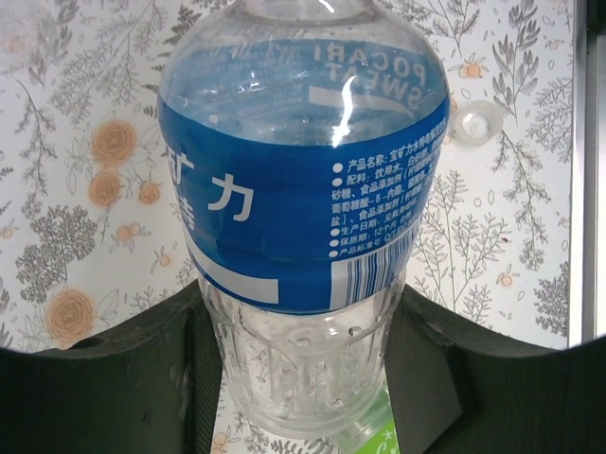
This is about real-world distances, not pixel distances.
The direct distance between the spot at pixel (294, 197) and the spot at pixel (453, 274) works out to 0.248 m.
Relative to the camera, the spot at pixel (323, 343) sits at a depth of 0.093 m.
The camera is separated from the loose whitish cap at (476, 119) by 0.295 m.
